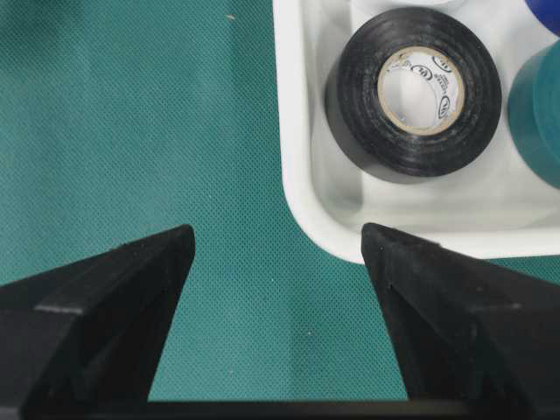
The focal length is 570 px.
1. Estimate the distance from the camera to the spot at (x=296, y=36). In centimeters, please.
The camera is 20.0 cm from the spot at (x=296, y=36).
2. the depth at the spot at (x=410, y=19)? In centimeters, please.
23.2 cm, roughly.
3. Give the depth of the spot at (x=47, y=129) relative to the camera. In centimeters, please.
22.6 cm or so.
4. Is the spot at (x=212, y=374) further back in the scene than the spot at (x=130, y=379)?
yes
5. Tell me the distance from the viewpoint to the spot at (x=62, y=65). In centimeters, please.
It's about 22.9 cm away.
